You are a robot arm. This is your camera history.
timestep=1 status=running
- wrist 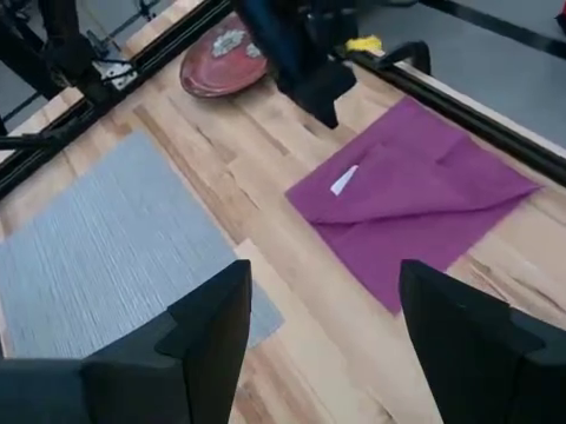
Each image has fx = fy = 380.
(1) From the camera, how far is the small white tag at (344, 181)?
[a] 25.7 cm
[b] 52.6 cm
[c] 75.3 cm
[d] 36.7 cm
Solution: [b] 52.6 cm
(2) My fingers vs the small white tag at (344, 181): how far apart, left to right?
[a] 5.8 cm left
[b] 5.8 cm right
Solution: [b] 5.8 cm right
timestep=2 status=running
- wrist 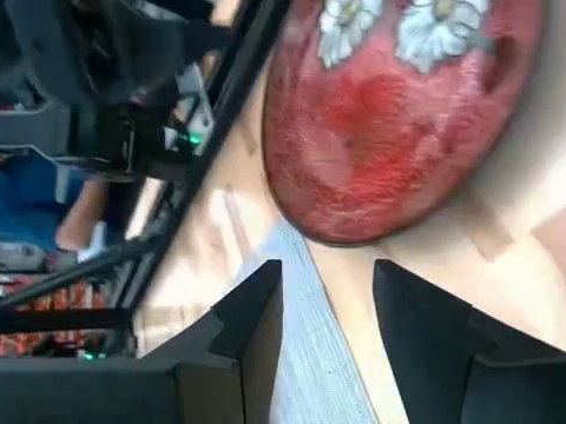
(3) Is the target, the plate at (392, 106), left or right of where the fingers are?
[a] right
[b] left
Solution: [a] right
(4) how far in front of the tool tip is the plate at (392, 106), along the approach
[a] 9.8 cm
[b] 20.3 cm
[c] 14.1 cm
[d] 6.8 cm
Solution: [c] 14.1 cm
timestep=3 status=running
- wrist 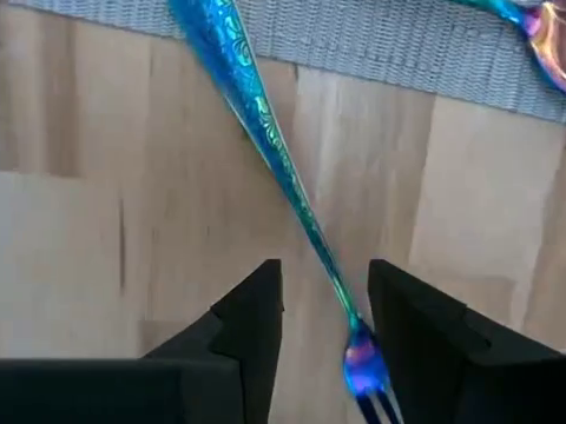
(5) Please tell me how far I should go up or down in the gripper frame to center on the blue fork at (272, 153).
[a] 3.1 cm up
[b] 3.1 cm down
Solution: [a] 3.1 cm up
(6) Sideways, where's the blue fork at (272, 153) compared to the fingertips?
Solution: 1.8 cm left
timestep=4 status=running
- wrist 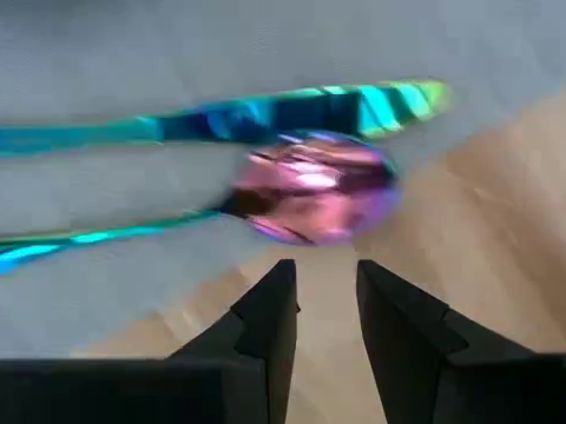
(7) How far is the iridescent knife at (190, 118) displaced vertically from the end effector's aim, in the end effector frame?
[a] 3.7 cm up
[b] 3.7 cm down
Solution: [a] 3.7 cm up
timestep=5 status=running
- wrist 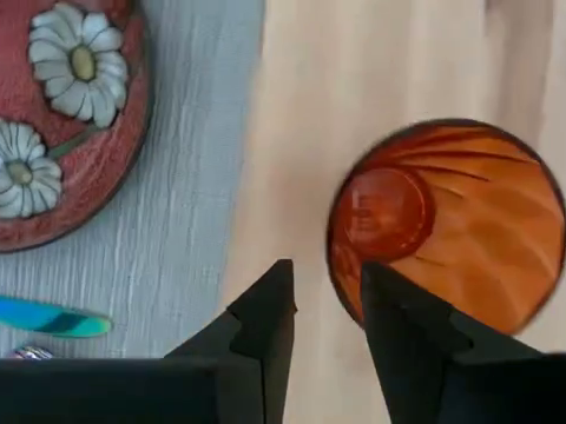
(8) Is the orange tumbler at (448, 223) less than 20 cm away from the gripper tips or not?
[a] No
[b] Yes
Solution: [b] Yes
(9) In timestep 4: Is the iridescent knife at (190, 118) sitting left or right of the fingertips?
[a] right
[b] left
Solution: [b] left
